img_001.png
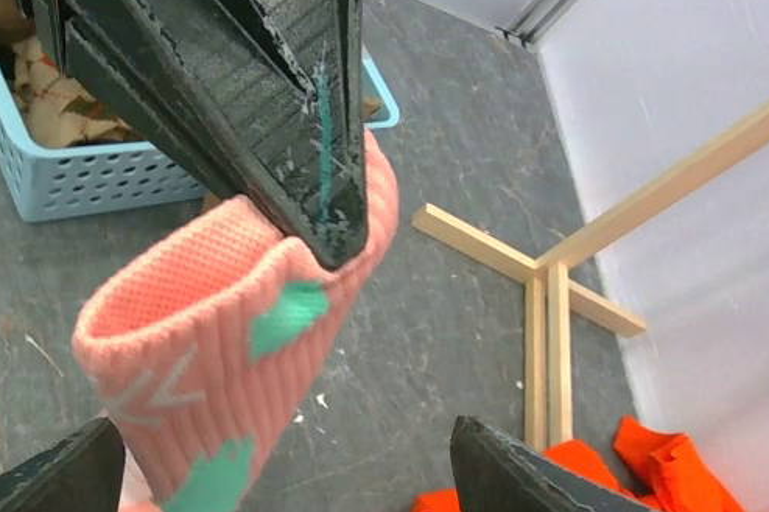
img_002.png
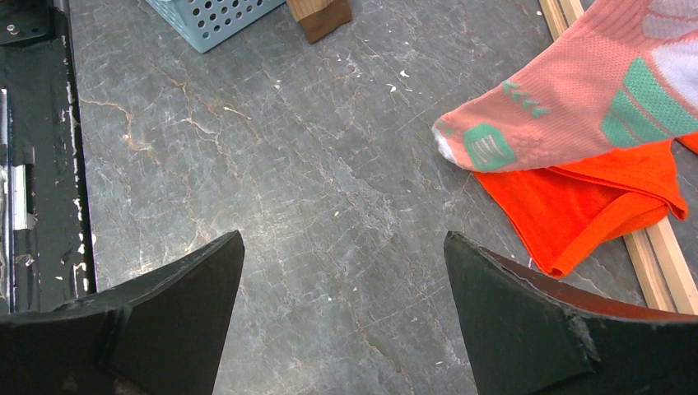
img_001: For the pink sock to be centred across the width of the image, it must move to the right.
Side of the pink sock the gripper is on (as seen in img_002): left
